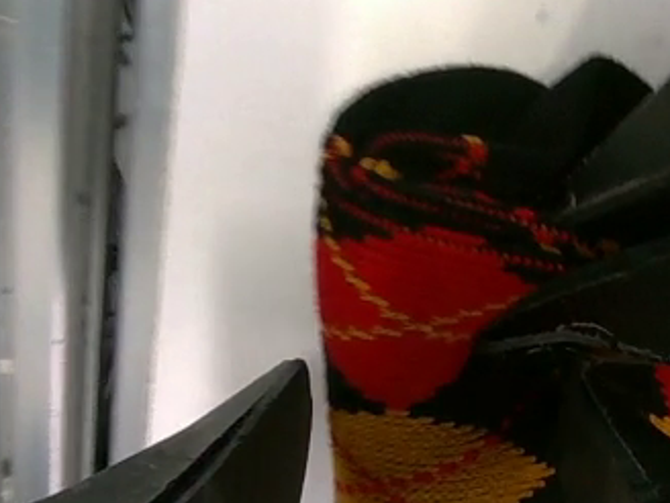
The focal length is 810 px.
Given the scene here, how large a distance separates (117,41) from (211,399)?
74mm

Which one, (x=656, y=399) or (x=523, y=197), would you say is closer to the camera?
(x=523, y=197)

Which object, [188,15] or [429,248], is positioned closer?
[429,248]

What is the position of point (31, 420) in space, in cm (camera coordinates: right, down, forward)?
(-6.2, 3.5, 17.6)

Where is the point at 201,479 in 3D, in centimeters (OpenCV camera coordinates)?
(-1.5, 2.6, 9.5)

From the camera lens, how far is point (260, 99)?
0.488 feet

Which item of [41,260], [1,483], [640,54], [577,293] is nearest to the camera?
[577,293]

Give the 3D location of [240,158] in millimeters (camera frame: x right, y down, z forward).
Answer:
(-17, -17, 153)

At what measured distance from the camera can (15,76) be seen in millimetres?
149

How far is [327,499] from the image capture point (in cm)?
18.3

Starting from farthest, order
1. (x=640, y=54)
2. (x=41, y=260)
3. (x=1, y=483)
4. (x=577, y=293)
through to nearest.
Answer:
(x=1, y=483) → (x=41, y=260) → (x=640, y=54) → (x=577, y=293)

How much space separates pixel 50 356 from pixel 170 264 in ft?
0.105

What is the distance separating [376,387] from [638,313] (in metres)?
0.047

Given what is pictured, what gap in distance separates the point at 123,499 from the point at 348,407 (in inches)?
2.16

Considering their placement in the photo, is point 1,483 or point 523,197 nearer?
point 523,197

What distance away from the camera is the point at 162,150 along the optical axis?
0.154 m

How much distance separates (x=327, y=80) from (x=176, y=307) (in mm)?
55

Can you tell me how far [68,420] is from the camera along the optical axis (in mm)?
177

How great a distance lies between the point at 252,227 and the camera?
0.158 metres

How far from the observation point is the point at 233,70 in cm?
14.7

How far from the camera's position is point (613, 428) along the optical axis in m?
0.102

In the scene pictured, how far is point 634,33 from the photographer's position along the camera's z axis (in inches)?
5.46

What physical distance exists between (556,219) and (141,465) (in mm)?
70
